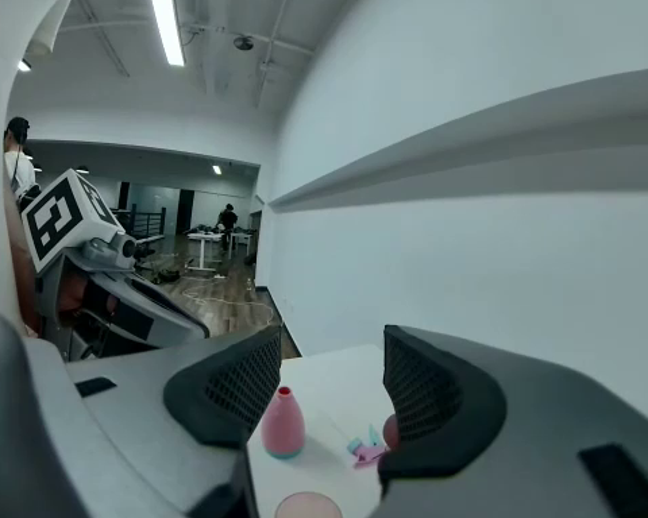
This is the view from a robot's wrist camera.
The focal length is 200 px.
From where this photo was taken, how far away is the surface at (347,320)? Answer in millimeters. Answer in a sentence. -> The distance from the camera to the surface at (347,320) is 1098 millimeters.
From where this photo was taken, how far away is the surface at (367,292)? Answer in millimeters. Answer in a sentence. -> The distance from the camera to the surface at (367,292) is 943 millimeters.
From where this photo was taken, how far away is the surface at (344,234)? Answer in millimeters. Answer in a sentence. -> The distance from the camera to the surface at (344,234) is 1176 millimeters.
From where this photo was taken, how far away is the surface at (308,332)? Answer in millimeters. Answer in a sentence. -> The distance from the camera to the surface at (308,332) is 1632 millimeters.
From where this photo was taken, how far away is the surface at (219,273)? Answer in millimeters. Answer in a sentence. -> The distance from the camera to the surface at (219,273) is 4197 millimeters.
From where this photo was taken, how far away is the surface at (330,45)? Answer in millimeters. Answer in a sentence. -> The distance from the camera to the surface at (330,45) is 1173 millimeters.
